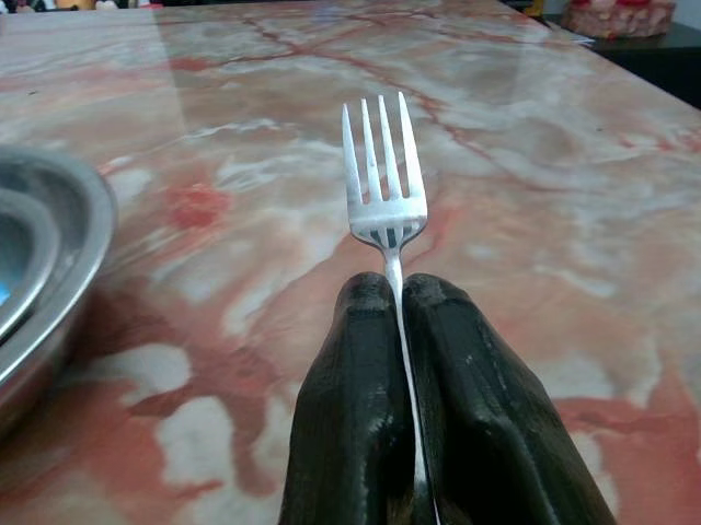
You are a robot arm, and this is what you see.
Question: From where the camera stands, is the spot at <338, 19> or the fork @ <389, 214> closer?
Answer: The fork @ <389, 214>

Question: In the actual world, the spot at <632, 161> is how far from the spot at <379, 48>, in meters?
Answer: 0.303 m

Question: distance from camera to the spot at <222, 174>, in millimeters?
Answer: 262 mm

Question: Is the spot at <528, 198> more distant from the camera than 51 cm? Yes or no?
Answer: No

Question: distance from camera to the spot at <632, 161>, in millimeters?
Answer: 262 mm

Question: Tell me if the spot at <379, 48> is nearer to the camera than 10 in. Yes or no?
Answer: No

